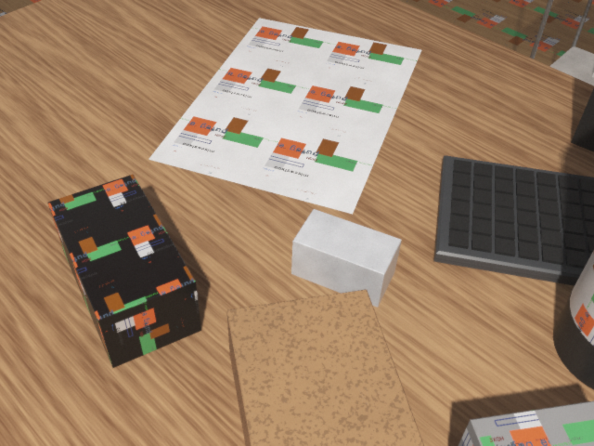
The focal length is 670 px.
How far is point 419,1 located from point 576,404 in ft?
7.97

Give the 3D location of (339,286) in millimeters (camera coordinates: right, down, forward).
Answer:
(34, 52, 542)

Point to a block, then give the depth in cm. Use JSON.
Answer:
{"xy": [344, 255], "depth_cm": 51.9}

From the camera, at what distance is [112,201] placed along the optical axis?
524 millimetres

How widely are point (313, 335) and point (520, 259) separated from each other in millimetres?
213

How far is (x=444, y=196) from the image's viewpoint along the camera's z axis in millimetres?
611

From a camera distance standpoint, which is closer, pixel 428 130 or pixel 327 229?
pixel 327 229

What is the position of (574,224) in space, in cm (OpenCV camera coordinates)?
(23.9, 0.1, 58.8)

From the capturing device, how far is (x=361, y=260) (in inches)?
20.35

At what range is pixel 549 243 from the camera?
571mm

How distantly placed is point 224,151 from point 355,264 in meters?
0.22

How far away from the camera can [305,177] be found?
64.3 cm

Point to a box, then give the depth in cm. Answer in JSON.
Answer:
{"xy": [126, 268], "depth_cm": 47.6}

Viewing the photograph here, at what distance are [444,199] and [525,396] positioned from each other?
0.19m

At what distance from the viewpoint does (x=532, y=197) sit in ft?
2.01

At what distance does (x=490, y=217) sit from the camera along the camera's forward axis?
59.0cm

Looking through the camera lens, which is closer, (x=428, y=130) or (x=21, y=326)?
(x=21, y=326)

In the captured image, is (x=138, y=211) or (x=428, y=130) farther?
(x=428, y=130)

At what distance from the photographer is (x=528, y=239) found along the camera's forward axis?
573mm
